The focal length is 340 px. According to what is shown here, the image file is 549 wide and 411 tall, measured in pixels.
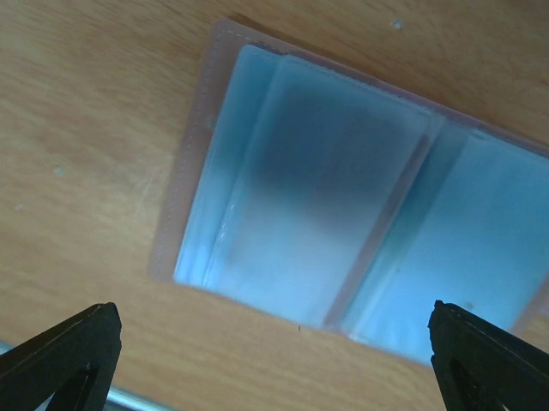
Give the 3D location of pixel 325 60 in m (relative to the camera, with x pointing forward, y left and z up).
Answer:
(0.116, -0.019, 0.050)

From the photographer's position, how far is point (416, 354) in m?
0.155

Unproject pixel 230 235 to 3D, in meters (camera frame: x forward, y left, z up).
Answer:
(0.136, 0.017, -0.013)

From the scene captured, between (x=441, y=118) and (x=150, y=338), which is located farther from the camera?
(x=150, y=338)

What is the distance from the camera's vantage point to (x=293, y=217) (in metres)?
0.133

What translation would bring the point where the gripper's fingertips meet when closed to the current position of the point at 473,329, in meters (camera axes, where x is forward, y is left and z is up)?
(-0.021, -0.044, 0.006)

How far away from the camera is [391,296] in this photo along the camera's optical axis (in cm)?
14.2

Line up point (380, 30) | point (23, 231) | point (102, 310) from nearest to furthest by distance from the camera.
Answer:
1. point (102, 310)
2. point (380, 30)
3. point (23, 231)

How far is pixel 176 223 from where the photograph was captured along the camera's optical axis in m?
0.139

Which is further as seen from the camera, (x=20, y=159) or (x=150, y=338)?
(x=150, y=338)

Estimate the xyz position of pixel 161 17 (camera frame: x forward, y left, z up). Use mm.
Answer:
(114, 38, 64)

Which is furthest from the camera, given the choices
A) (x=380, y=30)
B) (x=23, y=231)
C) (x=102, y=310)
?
(x=23, y=231)

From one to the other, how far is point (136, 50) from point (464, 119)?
120 mm

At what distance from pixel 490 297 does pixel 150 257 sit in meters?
0.146

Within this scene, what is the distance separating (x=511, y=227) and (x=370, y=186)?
0.061 metres

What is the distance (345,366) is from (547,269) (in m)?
0.097

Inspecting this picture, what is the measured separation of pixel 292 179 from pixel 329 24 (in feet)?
0.181

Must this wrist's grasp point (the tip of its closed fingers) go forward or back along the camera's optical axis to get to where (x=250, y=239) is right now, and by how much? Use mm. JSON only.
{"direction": "forward", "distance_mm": 41}

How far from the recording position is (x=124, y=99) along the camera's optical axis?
0.405 feet

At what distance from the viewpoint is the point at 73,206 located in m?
0.138

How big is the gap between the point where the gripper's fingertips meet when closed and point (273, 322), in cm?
6.1

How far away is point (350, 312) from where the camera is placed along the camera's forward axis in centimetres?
14.7

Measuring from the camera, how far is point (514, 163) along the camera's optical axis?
12.6 centimetres

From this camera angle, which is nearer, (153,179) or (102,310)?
(102,310)

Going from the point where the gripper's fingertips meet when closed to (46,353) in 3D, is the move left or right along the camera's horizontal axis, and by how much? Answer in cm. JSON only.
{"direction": "left", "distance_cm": 4.5}

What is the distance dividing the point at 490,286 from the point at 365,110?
92 mm

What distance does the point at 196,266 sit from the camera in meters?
0.142
